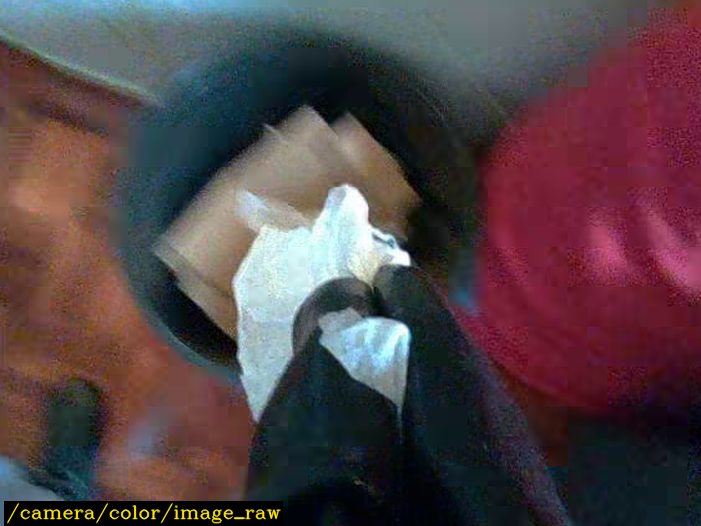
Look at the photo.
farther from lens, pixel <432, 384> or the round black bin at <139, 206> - The round black bin at <139, 206>.
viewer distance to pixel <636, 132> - 10.1 inches.
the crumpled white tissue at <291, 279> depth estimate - 4.4 inches.
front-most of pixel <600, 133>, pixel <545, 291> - Pixel <600, 133>.
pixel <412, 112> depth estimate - 18.2 inches.
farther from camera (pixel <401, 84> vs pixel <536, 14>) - Pixel <401, 84>.
